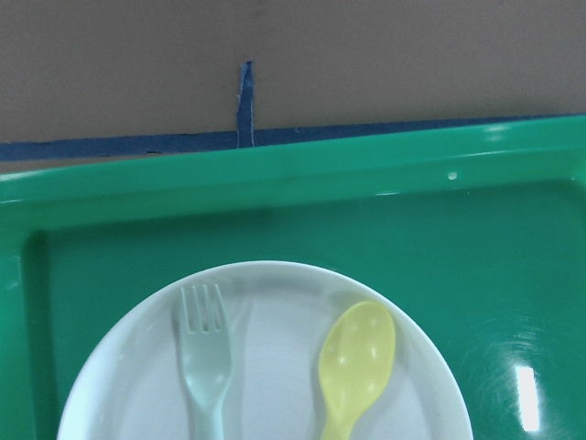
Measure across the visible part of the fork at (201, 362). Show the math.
Actual size ≈ 2.6 cm
Edges: (178, 365), (230, 360)
Size in pixels = √((230 - 178)² + (365 - 360)²) = 52 px
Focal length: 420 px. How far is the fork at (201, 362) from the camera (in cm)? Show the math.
Depth = focal length × actual size / size in pixels = 420 × 2.6 / 52 = 21.0 cm
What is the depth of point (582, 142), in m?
0.19
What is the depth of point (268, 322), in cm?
21.0
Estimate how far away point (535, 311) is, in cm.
21.2
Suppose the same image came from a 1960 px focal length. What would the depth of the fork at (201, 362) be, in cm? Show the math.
Depth = focal length × actual size / size in pixels = 1960 × 2.6 / 52 = 98.0 cm
